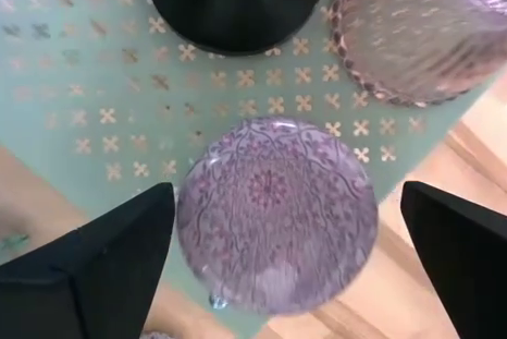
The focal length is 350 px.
Please say distance from gripper finger tip until the lilac patterned cup at column 276, row 212. Answer in meters. Roughly is fine.
0.01
